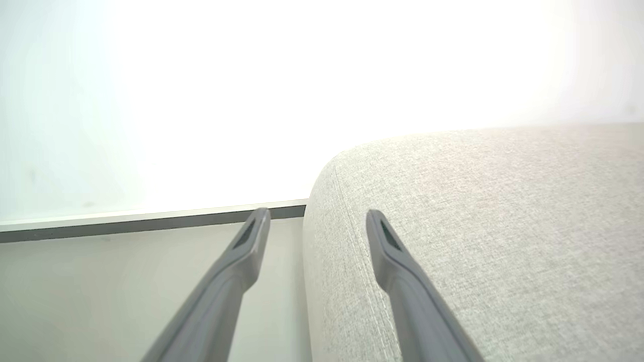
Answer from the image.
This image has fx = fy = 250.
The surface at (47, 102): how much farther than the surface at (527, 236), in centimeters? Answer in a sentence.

The depth gap between the surface at (527, 236) and the farther surface at (47, 102) is 26.6 centimetres.

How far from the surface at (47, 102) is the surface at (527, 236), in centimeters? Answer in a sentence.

The distance from the surface at (527, 236) to the surface at (47, 102) is 72.0 centimetres.

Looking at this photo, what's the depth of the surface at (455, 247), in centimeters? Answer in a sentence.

From the viewpoint of this photo, the surface at (455, 247) is 16.2 centimetres away.

